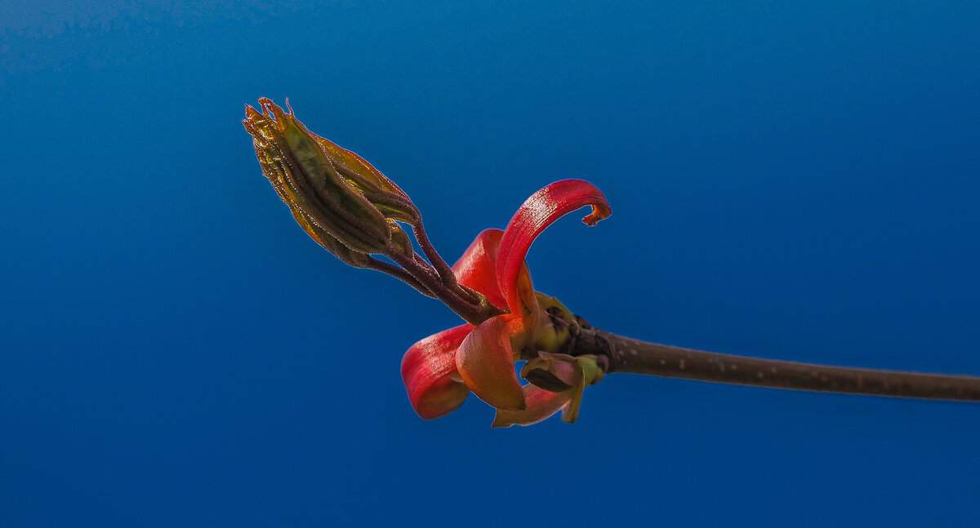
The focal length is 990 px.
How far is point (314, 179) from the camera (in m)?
0.131
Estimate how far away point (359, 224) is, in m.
0.137
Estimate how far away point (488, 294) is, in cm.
15.7
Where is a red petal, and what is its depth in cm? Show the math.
Pixel: (537, 224)
Edges: (498, 283), (582, 180)
Apparent size = √((582 − 498)² + (283 − 180)²) = 133 px
Physical size ≈ 1.9 cm
Depth = focal length × physical size / apparent size = 990 × 1.9 / 133 = 14.1 cm
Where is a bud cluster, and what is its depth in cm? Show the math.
Pixel: (354, 208)
Edges: (246, 113), (485, 319)
Apparent size = √((485 − 246)² + (319 − 113)²) = 316 px
Physical size ≈ 4.4 cm
Depth = focal length × physical size / apparent size = 990 × 4.4 / 316 = 13.8 cm
